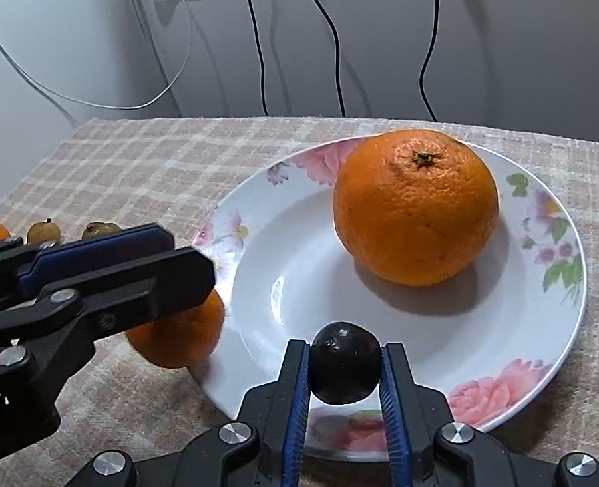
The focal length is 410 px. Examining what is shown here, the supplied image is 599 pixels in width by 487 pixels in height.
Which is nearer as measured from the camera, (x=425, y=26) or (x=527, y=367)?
(x=527, y=367)

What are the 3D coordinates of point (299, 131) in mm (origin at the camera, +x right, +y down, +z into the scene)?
(-1, -90, 323)

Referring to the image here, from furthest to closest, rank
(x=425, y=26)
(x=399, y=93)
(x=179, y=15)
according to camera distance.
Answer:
(x=179, y=15) → (x=399, y=93) → (x=425, y=26)

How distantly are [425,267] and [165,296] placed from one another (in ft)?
0.313

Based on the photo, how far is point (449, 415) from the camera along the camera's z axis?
0.274 ft

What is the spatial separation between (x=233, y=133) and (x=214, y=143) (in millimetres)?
19

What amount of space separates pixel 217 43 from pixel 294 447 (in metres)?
0.571

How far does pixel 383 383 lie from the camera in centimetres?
10.7

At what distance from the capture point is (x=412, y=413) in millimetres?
83

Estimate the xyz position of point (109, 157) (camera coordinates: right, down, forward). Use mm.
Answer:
(-198, -88, 388)

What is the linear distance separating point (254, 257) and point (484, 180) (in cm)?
11.4

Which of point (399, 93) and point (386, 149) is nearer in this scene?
point (386, 149)

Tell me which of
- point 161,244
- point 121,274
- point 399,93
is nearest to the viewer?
point 121,274

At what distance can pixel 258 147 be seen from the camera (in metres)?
0.318

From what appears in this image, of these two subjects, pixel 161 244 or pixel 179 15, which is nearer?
pixel 161 244

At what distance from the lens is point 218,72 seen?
56.8 cm

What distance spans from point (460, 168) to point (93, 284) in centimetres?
13.5

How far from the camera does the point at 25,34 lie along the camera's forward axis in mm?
389

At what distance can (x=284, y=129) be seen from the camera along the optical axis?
331 millimetres

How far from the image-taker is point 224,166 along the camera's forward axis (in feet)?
1.021

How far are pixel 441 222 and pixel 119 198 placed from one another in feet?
0.880

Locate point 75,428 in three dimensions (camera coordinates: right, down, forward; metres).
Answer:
(-0.115, 0.091, 0.170)

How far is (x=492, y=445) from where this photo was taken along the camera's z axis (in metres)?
0.069
